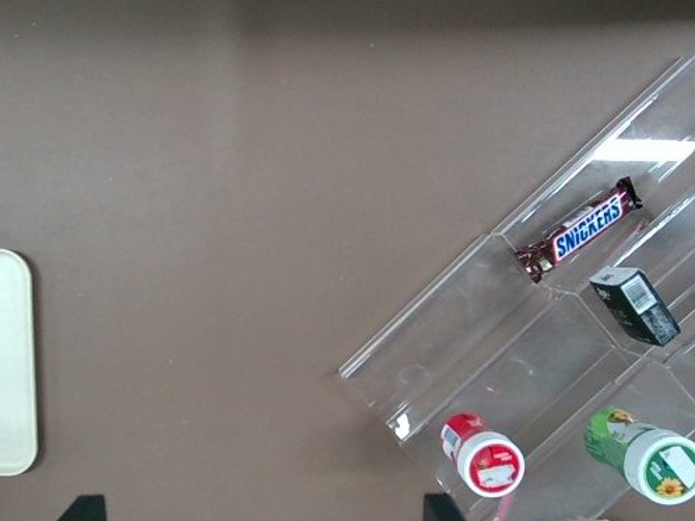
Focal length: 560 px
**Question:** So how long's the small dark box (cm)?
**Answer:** Roughly 7.8 centimeters.

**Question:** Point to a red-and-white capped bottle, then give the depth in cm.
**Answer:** (485,457), 43.5 centimeters

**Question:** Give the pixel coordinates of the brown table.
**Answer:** (238,143)

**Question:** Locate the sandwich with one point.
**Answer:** Sandwich not visible.

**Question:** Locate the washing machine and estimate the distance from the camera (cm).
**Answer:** Washing machine not visible.

